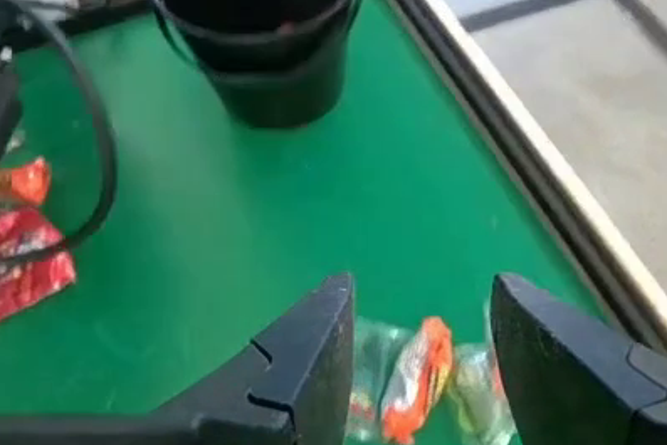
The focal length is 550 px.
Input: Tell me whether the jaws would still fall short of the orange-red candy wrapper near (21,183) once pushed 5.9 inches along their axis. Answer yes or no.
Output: Yes.
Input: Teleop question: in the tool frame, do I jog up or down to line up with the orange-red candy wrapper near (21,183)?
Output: Down.
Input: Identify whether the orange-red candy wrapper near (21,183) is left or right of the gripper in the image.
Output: Left.
